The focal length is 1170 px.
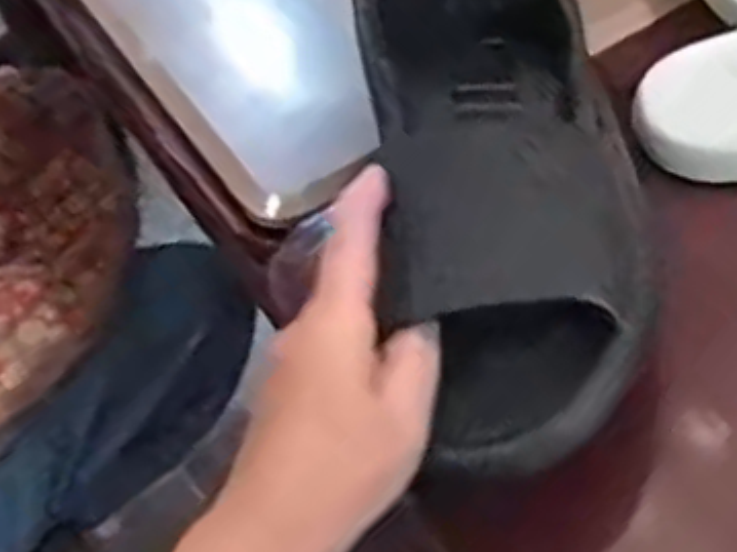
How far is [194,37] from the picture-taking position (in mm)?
713

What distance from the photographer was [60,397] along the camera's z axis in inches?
36.06

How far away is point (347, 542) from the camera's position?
429 mm

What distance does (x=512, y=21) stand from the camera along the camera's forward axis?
55.9 cm

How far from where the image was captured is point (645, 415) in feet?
1.988

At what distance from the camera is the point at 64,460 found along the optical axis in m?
0.920

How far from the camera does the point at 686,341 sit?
59.1cm

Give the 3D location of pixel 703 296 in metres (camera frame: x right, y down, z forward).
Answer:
(0.172, 0.012, 0.583)

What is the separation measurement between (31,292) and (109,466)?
0.466 ft

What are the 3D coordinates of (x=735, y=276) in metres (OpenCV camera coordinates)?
(0.187, 0.001, 0.574)

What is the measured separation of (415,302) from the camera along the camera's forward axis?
461mm

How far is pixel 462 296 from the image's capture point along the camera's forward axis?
1.520 feet

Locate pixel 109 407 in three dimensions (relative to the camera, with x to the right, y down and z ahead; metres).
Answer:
(-0.180, 0.093, 0.928)

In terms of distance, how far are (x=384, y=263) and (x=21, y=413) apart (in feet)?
1.682
